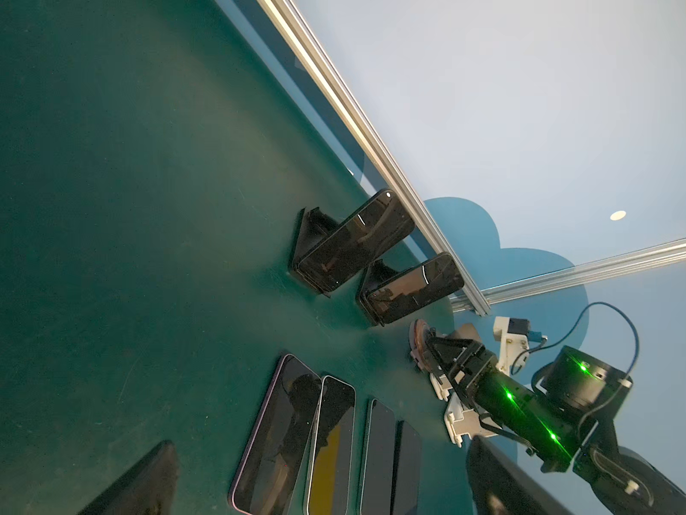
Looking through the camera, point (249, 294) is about twelve inches away.
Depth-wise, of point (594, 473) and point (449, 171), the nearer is point (594, 473).
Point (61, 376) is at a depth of seven inches.
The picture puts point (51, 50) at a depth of nine inches.
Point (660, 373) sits twenty-four inches from the camera.
